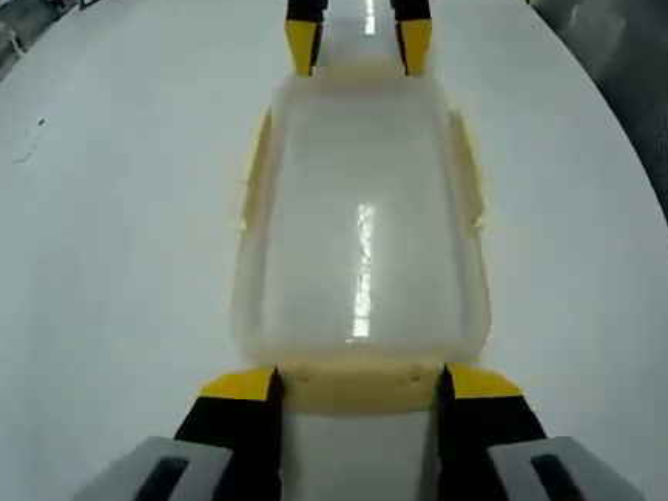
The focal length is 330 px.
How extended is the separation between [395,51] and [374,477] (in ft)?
0.916

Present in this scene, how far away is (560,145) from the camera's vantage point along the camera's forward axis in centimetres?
17.3

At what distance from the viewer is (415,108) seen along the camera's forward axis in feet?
0.628

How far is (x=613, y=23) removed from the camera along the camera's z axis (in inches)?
7.53

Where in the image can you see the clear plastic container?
[360,230]

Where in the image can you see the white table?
[90,198]

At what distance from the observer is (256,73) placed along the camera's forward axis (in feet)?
0.740

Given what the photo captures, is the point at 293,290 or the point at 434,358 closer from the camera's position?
the point at 434,358

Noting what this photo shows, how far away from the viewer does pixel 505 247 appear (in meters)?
0.149

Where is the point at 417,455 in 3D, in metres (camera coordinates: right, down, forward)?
(0.031, 0.087, 0.114)

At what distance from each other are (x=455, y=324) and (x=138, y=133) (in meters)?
0.253

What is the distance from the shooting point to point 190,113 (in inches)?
8.38

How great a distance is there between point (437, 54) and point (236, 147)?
0.173 m

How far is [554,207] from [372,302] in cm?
11.8

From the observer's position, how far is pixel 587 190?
6.17 inches

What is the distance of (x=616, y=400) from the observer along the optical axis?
106 millimetres

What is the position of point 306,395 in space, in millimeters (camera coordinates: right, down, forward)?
(-12, 57, 120)

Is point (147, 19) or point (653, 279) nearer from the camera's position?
point (653, 279)

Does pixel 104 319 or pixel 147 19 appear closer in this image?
pixel 104 319
